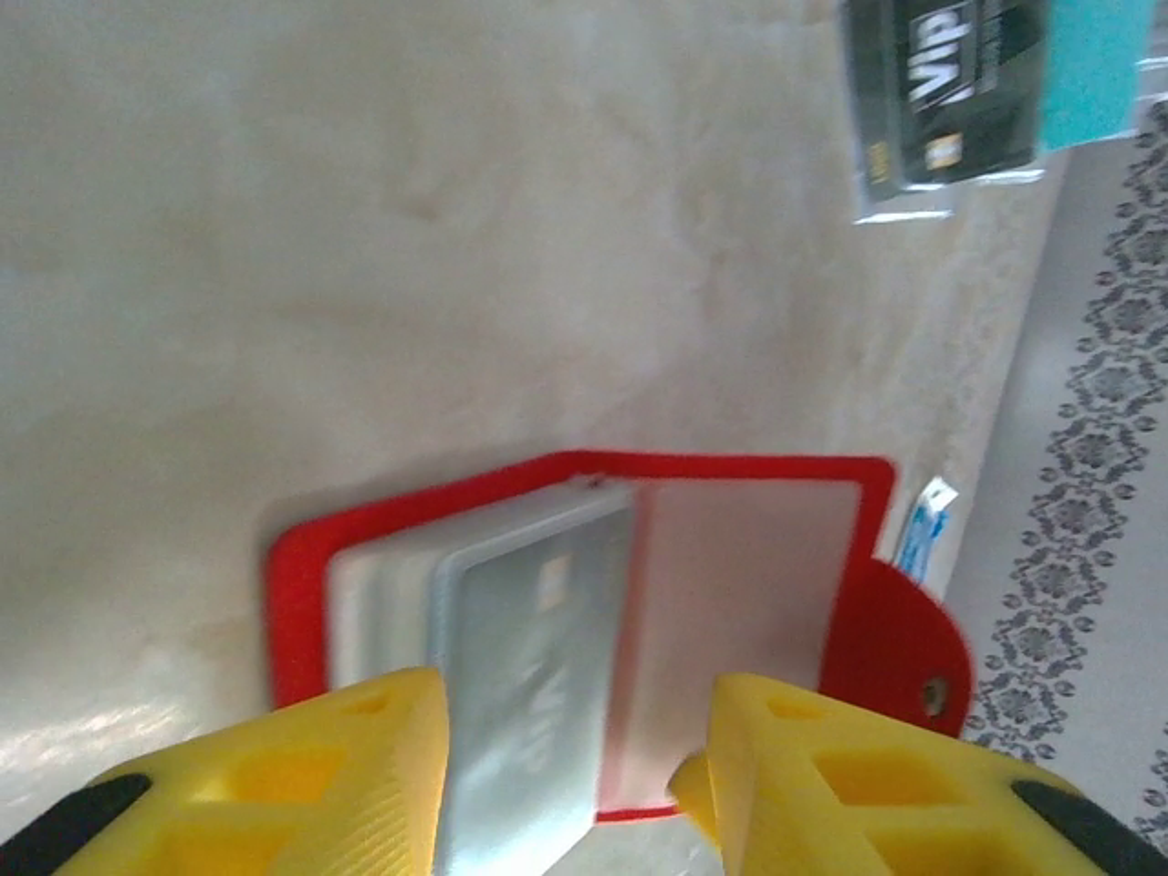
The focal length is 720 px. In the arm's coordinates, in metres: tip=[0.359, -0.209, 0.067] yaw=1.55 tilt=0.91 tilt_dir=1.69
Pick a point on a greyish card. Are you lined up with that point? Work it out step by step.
Greyish card: at (528, 657)
Going straight down, the gripper lands at: (385, 601)
Offset right in the image: about 0.032 m
Offset up in the image: about -0.028 m
Image right, in the arm's axes = (cos(yaw), sin(yaw)) = (cos(1.55), sin(1.55)) = (0.021, 1.000)
Image up, in the arm's axes = (-sin(yaw), cos(yaw)) = (-1.000, 0.021)
Move = offset right * image right + offset up * image up = 0.032 * (0.021, 1.000) + (-0.028) * (-1.000, 0.021) = (0.029, 0.031) m
Target = tip + move = (0.359, -0.209) + (0.029, 0.031) = (0.388, -0.178) m
Length of the move = sqrt(0.029^2 + 0.031^2) = 0.042 m
Lined up (within 0.02 m)? 0.042 >= 0.02, so no
